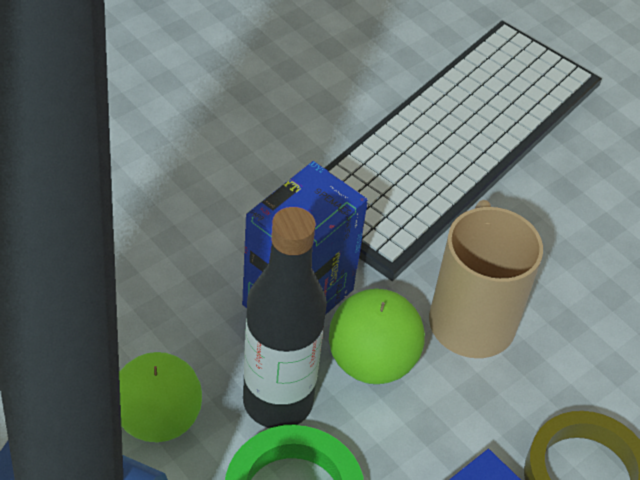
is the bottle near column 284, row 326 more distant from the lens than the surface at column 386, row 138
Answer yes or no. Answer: No.
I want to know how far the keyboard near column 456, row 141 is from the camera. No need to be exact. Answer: 123 centimeters.
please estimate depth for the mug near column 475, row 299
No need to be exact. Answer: 102 centimeters.
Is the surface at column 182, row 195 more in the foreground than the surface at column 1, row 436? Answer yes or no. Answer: No.
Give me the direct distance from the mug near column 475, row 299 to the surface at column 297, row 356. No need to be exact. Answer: 17 centimeters.
